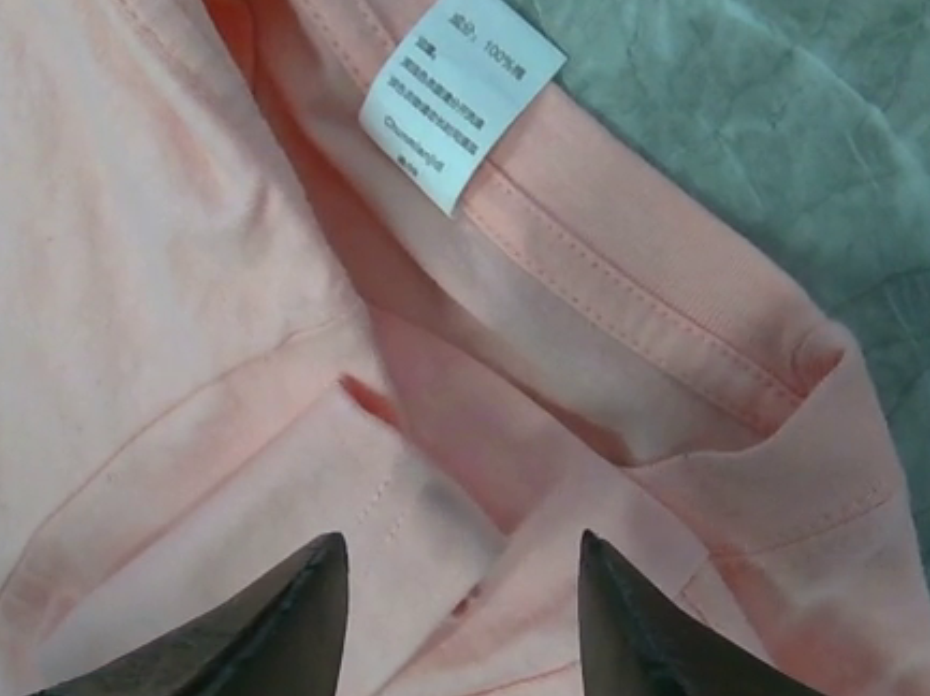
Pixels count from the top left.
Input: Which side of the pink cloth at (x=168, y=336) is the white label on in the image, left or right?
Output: Right.
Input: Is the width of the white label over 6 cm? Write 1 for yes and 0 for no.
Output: 0
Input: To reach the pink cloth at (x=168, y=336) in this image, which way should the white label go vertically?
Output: Down.
